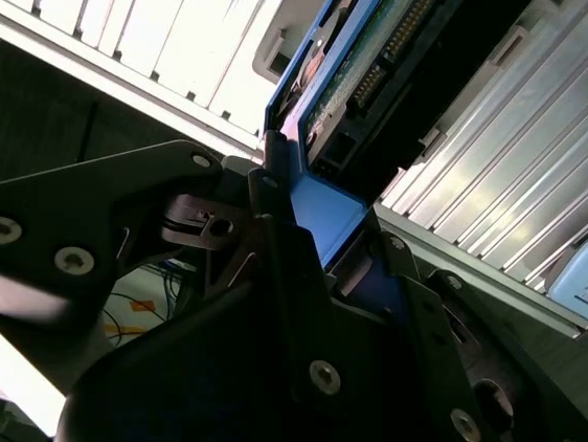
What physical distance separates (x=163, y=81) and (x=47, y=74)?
102.7 cm

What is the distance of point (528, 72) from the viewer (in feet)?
1.326

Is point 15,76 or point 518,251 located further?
point 15,76

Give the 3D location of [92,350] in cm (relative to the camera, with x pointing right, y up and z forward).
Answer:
(-3.5, -2.2, 7.1)

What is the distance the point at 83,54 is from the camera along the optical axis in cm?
38.9

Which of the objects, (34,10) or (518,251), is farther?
(518,251)

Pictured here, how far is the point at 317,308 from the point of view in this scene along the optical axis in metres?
0.080

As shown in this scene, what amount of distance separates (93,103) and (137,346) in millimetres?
1358

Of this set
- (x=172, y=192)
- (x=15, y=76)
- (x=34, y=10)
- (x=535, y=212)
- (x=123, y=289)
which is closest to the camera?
(x=172, y=192)

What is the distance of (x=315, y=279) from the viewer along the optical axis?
8.7 centimetres

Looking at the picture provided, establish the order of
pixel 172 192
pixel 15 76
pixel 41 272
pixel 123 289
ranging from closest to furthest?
pixel 41 272 → pixel 172 192 → pixel 15 76 → pixel 123 289

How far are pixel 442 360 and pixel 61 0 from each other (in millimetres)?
436

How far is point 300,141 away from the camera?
0.148m

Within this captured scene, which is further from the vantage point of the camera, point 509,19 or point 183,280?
point 183,280

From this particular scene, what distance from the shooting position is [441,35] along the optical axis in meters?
0.107

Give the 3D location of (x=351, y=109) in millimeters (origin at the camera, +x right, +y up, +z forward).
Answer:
(17, 33, 123)

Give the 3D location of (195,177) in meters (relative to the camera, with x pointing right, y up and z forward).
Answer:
(-0.025, 0.011, 0.105)

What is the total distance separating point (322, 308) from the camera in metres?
0.080

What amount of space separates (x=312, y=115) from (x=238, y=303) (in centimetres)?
9.8

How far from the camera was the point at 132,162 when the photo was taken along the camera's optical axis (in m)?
0.097

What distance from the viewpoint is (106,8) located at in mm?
368

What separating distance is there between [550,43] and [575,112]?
0.266 ft

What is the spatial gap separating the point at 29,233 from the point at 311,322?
0.052 meters
